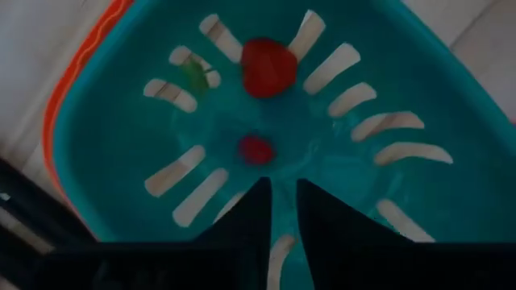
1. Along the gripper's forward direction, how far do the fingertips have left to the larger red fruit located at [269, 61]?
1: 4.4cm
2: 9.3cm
2
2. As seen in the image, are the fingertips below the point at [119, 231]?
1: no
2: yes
1
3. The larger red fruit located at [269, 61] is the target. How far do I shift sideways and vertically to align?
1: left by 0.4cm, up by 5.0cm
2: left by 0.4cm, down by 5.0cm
1
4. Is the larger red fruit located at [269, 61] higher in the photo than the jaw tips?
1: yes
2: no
1
